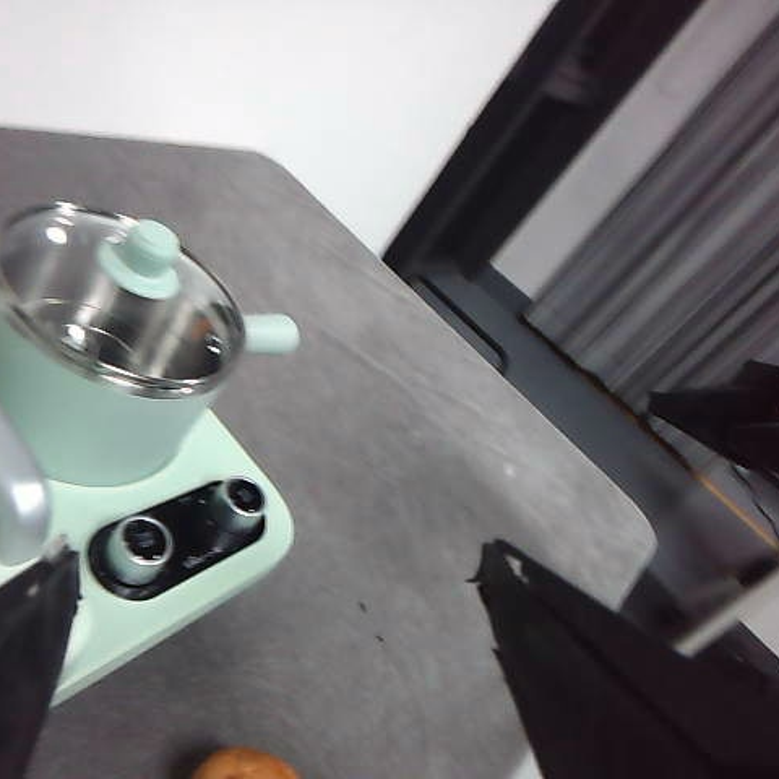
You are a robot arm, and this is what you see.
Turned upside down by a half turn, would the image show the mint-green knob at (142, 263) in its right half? yes
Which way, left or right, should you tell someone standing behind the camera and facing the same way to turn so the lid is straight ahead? left
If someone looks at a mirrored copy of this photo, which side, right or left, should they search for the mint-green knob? right
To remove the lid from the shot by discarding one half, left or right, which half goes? left
